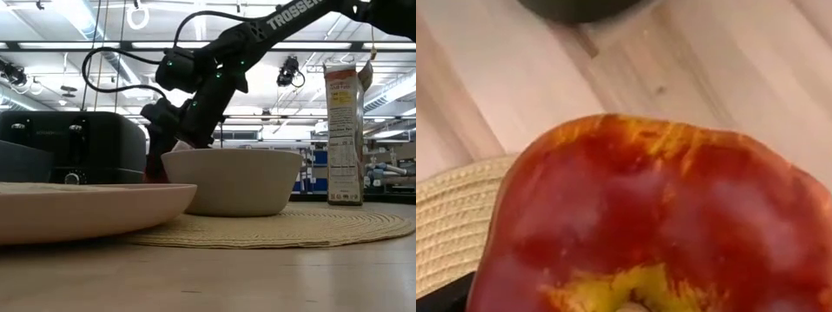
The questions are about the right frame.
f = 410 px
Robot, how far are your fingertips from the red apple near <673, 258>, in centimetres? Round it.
My estimate: 5 cm.

